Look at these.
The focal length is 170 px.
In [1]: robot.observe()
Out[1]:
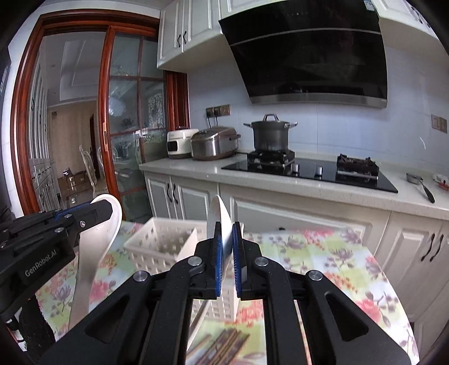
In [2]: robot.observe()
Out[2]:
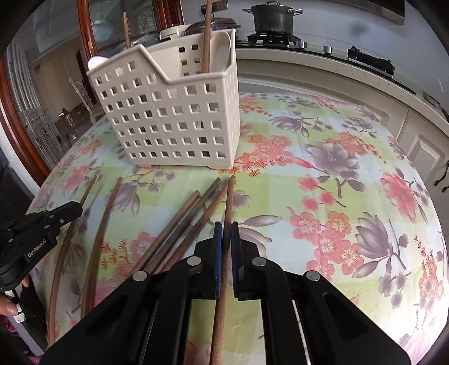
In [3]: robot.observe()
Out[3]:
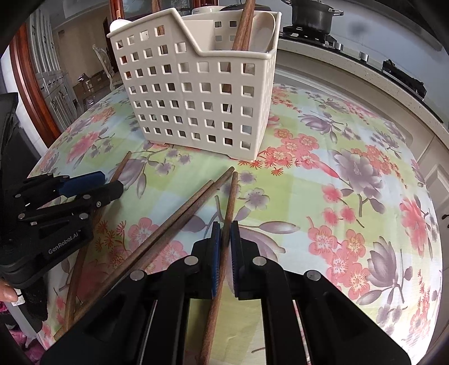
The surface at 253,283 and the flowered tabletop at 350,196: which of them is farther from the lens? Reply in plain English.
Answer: Checking the surface at 253,283 against the flowered tabletop at 350,196, the farther from the camera turns out to be the flowered tabletop at 350,196.
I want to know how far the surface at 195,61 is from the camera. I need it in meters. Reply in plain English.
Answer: The camera sees the surface at 195,61 at a depth of 0.103 meters.
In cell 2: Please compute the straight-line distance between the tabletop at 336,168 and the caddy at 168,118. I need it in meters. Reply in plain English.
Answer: The estimated distance from the caddy at 168,118 to the tabletop at 336,168 is 0.200 meters.
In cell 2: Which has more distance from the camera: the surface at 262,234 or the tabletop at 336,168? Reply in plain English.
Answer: Comparing the tabletop at 336,168 with the surface at 262,234, the object at greater depth is the tabletop at 336,168.
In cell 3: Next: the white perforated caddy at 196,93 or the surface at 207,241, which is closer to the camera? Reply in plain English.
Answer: In the comparison between the white perforated caddy at 196,93 and the surface at 207,241, the closer to the camera is the surface at 207,241.
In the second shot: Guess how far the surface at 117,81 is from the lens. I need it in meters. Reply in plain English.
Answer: From the lens, the surface at 117,81 is about 0.122 meters away.
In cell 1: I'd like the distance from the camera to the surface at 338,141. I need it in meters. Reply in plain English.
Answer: The distance from the camera to the surface at 338,141 is 0.899 meters.
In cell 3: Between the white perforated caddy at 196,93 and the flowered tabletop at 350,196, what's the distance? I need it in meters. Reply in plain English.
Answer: The segment joining the white perforated caddy at 196,93 and the flowered tabletop at 350,196 has a length of 0.178 meters.
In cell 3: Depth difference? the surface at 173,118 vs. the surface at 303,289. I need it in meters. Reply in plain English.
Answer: Measured from the camera, the surface at 173,118 sits behind the surface at 303,289 by 0.095 meters.
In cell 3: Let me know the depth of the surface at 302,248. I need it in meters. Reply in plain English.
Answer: The surface at 302,248 lies at roughly 0.121 meters from the camera.
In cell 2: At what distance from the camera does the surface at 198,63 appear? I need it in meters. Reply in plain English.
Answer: The z-distance from the camera to the surface at 198,63 is 0.169 meters.
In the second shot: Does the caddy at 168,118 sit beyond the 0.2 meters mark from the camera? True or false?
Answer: False.
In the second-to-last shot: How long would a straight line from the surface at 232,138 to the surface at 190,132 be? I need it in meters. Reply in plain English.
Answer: The 3D distance between the surface at 232,138 and the surface at 190,132 comes to 0.043 meters.
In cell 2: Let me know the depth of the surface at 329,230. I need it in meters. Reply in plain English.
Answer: From the lens, the surface at 329,230 is about 0.134 meters away.
